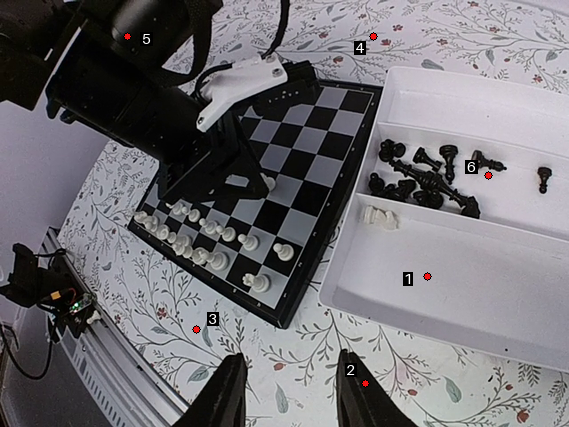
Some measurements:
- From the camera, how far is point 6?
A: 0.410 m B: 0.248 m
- B: 0.248 m
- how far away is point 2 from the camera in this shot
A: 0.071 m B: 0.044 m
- A: 0.071 m
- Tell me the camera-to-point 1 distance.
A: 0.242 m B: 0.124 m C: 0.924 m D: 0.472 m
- A: 0.242 m
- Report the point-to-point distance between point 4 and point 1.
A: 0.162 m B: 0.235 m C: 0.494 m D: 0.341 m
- D: 0.341 m
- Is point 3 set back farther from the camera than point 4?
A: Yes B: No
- B: No
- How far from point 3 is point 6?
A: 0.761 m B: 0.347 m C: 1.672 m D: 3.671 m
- B: 0.347 m
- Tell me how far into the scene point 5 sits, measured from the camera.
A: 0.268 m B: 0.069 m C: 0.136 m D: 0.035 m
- C: 0.136 m
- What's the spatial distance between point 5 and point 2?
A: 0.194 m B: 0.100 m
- A: 0.194 m
